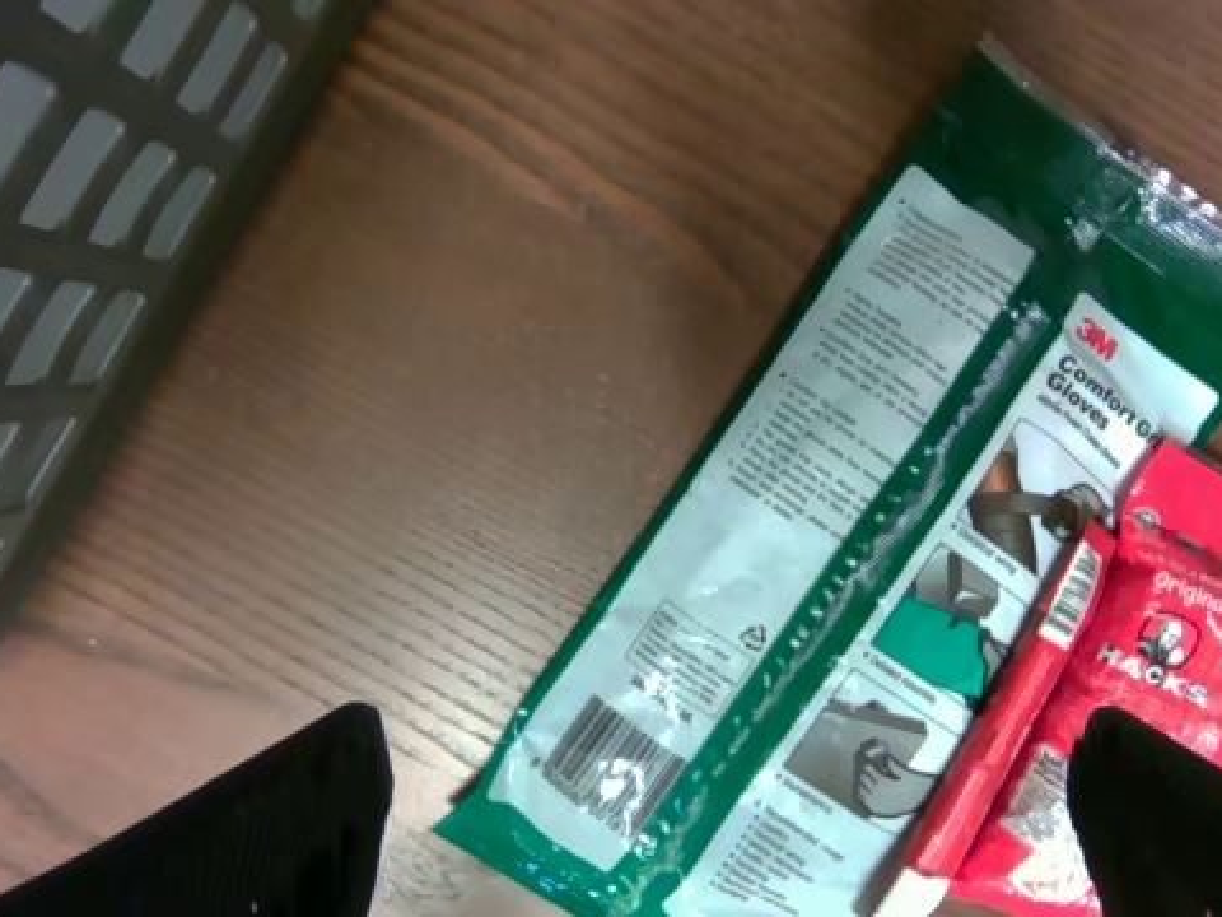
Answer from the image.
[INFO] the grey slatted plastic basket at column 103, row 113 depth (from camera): 16 cm
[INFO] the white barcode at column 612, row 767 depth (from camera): 26 cm
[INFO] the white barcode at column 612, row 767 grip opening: 4 cm
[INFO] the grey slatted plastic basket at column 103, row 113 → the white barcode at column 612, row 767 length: 21 cm
